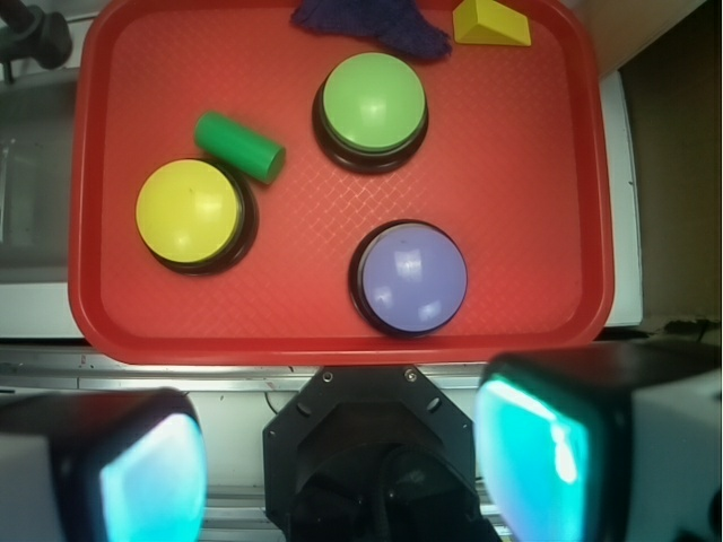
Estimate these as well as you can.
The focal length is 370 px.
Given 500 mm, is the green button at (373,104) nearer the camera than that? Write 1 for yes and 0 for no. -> 1
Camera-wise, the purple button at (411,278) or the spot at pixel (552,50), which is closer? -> the purple button at (411,278)
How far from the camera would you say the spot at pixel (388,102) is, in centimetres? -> 25.0 cm
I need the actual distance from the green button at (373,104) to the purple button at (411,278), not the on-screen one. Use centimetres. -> 12.1 cm
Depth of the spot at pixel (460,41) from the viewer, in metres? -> 0.290 m
